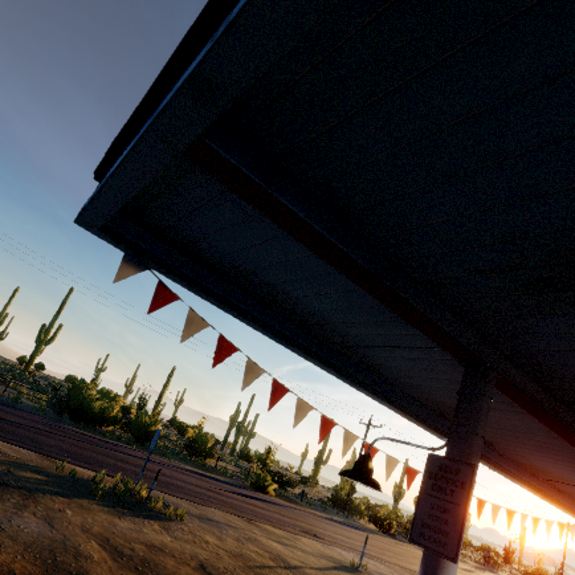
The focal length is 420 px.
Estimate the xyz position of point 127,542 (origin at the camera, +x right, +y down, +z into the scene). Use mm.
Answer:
(-2976, 4726, 7450)

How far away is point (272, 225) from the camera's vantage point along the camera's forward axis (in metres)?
3.69

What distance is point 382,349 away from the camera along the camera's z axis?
5580 mm

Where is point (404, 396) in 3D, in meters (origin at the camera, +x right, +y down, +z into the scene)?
(1.88, 1.80, 7.18)

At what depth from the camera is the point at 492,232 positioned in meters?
2.85

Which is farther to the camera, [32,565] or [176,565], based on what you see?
[176,565]

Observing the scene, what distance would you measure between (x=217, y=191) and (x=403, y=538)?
135 ft

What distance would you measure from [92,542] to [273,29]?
8.02 m

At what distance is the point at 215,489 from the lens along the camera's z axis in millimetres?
18048

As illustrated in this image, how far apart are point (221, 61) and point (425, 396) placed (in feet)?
20.3

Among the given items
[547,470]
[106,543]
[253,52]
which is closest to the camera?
[253,52]

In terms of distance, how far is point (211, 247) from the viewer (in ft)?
14.9

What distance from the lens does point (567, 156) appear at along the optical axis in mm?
2188

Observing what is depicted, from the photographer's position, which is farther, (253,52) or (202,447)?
(202,447)

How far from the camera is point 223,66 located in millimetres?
1924

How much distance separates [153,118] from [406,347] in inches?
152

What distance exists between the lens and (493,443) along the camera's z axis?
8.09 meters

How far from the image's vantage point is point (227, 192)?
3.44 m

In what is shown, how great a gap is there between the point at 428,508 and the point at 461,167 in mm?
3031

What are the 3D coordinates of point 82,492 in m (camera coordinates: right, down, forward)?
(-4.80, 4.78, 9.29)

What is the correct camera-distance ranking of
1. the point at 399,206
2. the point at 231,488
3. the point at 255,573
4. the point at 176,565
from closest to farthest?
the point at 399,206
the point at 176,565
the point at 255,573
the point at 231,488

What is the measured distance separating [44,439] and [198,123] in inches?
554

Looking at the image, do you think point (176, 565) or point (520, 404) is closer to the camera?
point (520, 404)
